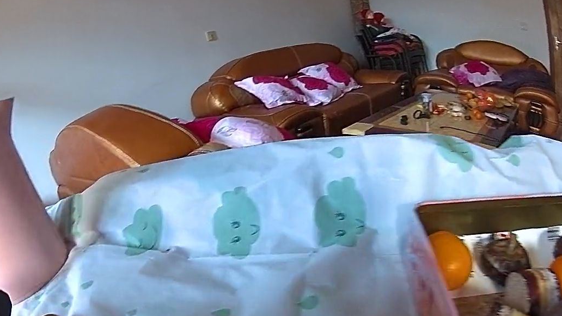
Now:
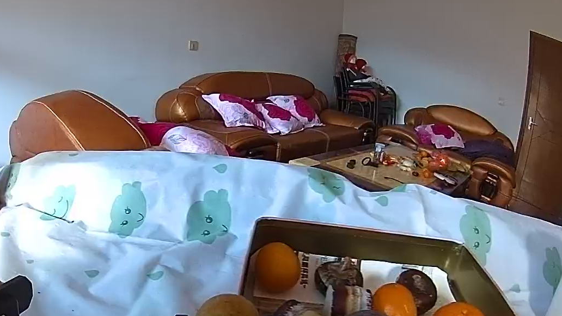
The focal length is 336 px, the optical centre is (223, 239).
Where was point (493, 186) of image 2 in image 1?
[539, 115]
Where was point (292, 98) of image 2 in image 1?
[324, 66]
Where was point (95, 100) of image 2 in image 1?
[131, 110]
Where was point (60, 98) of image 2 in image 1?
[94, 116]
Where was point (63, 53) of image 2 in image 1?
[83, 73]
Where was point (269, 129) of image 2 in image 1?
[311, 102]
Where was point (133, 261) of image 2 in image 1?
[270, 288]
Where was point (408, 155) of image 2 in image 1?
[454, 100]
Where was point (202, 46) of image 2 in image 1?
[220, 34]
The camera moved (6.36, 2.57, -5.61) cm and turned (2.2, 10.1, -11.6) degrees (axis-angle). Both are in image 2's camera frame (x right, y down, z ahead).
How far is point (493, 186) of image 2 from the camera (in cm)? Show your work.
Match in image 1: (539, 115)
Lens distortion: too large to triangulate
Estimated depth ≈ 231.2 cm
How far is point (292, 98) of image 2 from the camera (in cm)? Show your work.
Match in image 1: (324, 66)
Lens distortion: too large to triangulate
Estimated depth ≈ 291.7 cm
